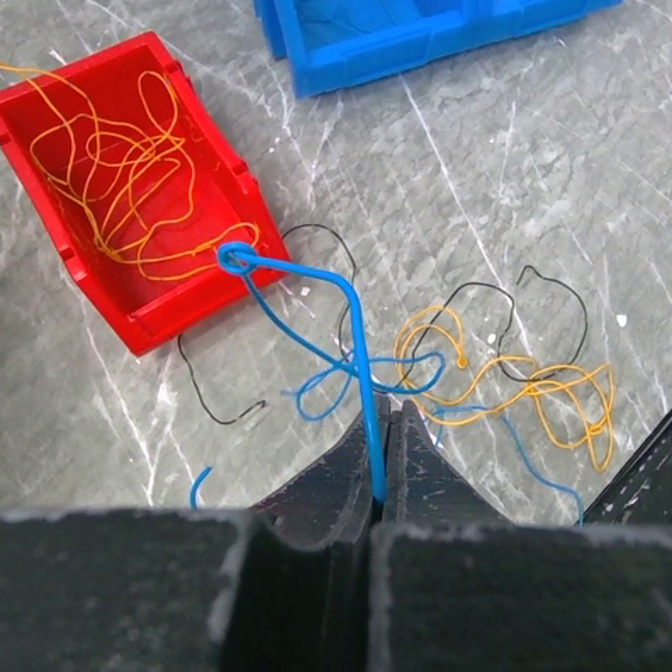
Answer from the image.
Input: Planning a pinch grasp on the small red bin seen at (151, 308): how wide is it? Answer in centimeters.
Output: 11.9 centimetres
Input: The small red bin seen at (151, 308): how long? Answer in centimeters.
Output: 18.2 centimetres
Input: How far back from the lens is the blue bin seen at (436, 31)? Answer in centimeters.
Output: 46.2 centimetres
Input: Give an estimate of the distance between the small red bin seen at (151, 308) and the blue bin seen at (436, 31). Answer in centimeters.
Output: 29.5 centimetres
